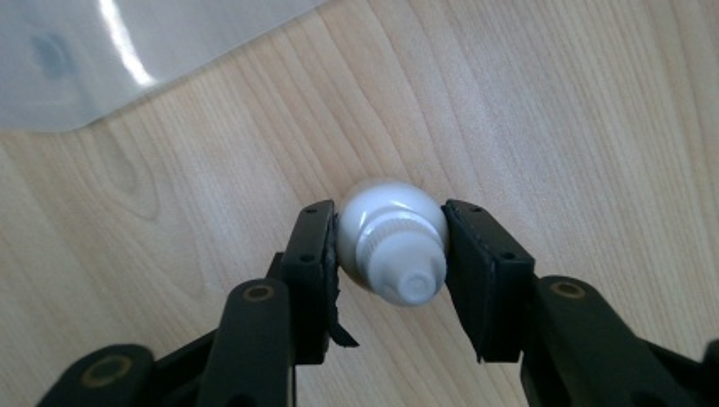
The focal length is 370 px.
Is it more than 400mm from the camera to the spot at (x=648, y=131)? Reply YES or NO.

NO

Is it more than 110mm from the camera to the spot at (x=507, y=226)? Reply YES or NO.

YES

Is it more than 200mm from the camera to the spot at (x=107, y=70)? Reply YES or NO.

NO

